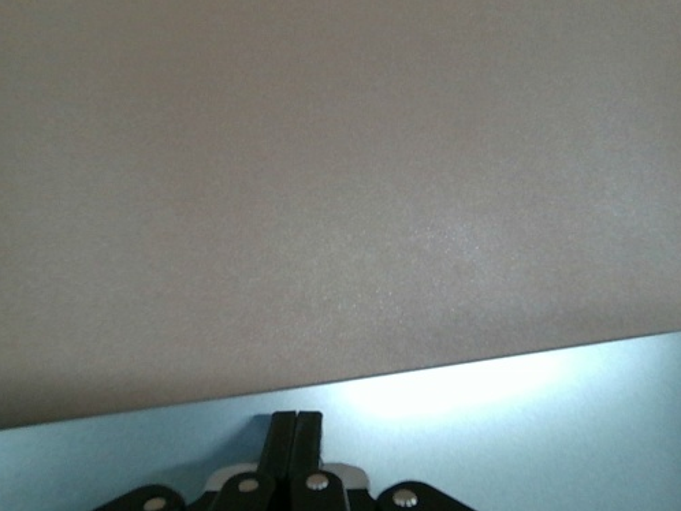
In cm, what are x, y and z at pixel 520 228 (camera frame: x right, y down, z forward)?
(7.0, -1.1, 20.8)

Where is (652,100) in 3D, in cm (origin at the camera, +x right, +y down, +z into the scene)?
(13.5, -6.7, 22.9)

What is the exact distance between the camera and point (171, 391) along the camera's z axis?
0.581 ft

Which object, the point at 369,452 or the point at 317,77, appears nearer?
the point at 369,452

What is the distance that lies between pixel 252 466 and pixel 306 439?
1.39 inches

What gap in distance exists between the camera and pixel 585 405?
0.196m

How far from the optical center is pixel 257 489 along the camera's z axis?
0.382 feet

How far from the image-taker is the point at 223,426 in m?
0.175

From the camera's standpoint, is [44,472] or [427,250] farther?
[427,250]

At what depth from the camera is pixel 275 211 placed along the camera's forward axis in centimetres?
19.4

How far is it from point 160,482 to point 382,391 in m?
0.078

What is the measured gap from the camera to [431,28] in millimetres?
217

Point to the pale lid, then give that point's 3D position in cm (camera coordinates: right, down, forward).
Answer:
(546, 443), at (7.4, 6.7, 19.1)

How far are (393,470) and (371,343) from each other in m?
0.043

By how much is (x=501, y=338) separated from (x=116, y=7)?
192 millimetres

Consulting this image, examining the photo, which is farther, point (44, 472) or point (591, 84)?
point (591, 84)

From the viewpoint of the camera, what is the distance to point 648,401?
0.658 ft

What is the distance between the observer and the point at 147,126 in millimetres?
191
